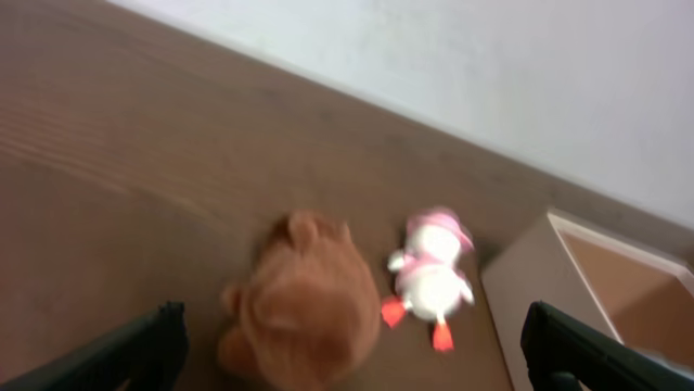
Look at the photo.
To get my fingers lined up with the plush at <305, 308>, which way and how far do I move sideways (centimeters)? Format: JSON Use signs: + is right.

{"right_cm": -2.2}

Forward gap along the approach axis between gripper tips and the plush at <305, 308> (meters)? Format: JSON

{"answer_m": 0.066}

